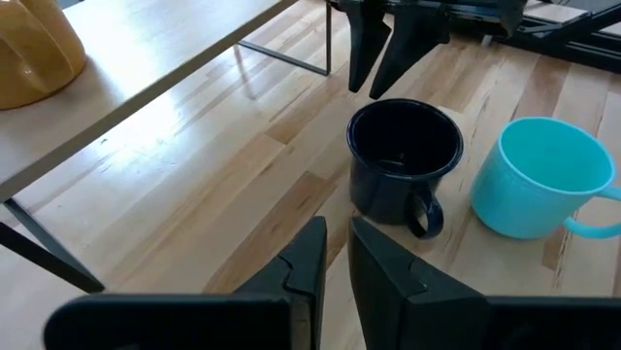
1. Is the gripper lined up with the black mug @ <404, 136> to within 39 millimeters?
no
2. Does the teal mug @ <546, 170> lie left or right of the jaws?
right
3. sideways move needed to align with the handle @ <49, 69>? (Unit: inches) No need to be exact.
left: 7 inches
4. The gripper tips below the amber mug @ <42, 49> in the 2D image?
yes
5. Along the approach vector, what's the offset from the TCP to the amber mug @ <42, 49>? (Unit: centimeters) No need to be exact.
12 centimeters
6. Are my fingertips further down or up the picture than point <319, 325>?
up
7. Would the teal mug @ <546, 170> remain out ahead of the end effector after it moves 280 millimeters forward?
no
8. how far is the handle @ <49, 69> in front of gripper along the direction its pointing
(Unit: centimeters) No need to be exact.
12 centimeters
